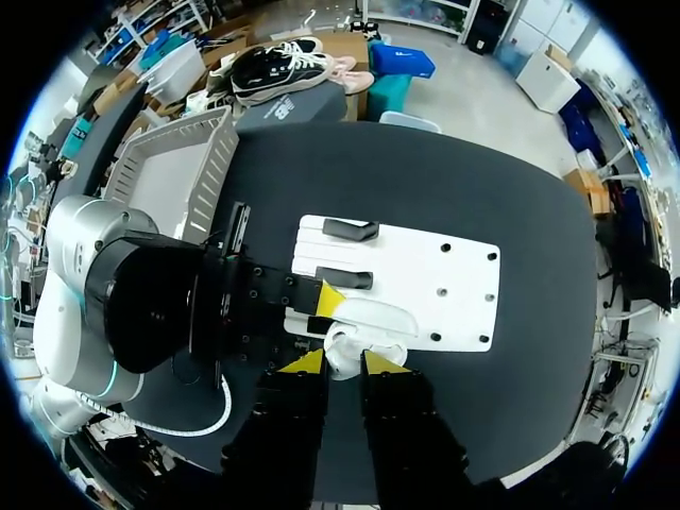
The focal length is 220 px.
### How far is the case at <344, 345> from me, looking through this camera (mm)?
109

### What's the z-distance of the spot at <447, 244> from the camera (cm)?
27.8

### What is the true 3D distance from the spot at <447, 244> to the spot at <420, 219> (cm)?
5.4

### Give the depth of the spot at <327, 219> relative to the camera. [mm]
273

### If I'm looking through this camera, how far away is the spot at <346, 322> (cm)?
11.8

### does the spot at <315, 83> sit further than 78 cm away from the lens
no

